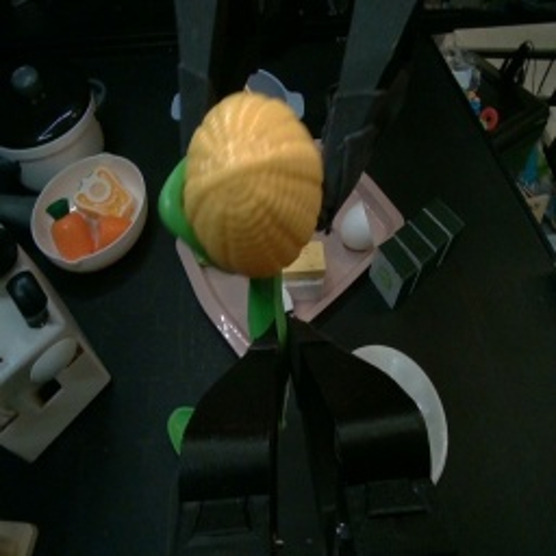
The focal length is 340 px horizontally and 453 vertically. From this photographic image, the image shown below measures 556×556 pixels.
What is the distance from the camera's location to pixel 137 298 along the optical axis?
360mm

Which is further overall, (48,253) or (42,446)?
(48,253)

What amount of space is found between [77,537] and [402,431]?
0.293 metres

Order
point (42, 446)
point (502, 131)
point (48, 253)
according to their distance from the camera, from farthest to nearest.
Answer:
point (502, 131), point (48, 253), point (42, 446)

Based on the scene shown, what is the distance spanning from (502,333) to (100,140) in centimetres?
51.5

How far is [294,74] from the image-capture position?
0.550 m

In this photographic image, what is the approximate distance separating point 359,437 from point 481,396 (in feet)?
1.003

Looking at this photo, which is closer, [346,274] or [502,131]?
[346,274]

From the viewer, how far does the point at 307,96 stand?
1.717 feet

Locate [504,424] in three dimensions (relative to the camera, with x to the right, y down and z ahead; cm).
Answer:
(20.5, 9.8, 30.5)

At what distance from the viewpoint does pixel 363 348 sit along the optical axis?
329 mm

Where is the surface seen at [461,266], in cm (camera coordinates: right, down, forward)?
(20.7, -1.2, 38.4)

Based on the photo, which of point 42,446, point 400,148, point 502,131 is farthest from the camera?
point 502,131

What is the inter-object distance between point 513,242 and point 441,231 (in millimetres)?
118

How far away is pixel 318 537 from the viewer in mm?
265

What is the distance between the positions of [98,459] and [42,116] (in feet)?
1.057

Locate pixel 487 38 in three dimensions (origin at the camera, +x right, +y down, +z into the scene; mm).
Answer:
(632, -551, 1020)

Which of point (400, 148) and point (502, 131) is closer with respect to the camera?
point (400, 148)

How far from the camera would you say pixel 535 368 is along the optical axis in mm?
330

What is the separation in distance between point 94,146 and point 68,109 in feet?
0.136

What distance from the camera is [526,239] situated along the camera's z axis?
0.402 metres

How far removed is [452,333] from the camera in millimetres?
346

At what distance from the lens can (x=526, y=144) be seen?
0.993m
